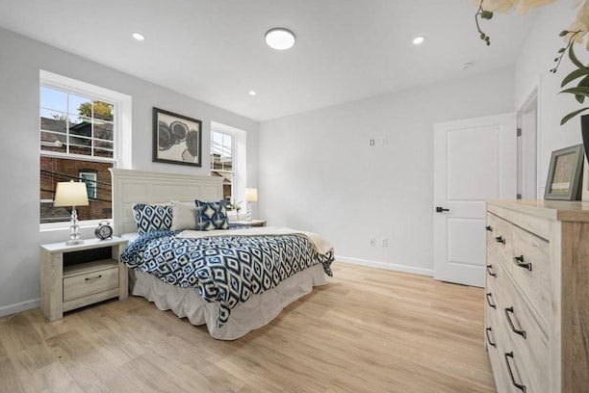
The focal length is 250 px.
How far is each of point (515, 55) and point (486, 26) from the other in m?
0.80

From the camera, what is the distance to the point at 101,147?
313 centimetres

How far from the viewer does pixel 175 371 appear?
1565 millimetres

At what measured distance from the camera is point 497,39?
2.40 metres

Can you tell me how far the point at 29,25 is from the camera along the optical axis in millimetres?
2273

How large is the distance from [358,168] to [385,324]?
2399 millimetres

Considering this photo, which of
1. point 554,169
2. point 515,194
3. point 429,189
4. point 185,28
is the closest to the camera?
point 554,169

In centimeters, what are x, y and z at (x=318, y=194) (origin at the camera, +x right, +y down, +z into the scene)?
(42, -4, 435)

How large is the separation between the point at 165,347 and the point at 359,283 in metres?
2.17

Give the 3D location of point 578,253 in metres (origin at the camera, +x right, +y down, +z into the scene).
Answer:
(0.60, 0.12, 0.51)

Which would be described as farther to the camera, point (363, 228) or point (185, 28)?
point (363, 228)

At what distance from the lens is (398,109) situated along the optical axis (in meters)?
3.59

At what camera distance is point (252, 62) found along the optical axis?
284 cm

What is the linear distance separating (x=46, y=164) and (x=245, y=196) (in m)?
2.58

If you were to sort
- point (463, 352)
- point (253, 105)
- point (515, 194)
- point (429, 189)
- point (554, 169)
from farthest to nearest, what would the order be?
point (253, 105) > point (429, 189) > point (515, 194) > point (463, 352) > point (554, 169)

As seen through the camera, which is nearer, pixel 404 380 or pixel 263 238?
pixel 404 380

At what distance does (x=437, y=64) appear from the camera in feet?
9.32

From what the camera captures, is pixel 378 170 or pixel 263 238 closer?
pixel 263 238

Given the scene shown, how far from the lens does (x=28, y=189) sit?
2.44 m

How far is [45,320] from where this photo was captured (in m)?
2.19

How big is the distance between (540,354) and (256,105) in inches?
168

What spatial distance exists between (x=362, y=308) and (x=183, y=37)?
3151mm

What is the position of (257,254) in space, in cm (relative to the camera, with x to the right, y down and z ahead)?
(-31, 49, 206)
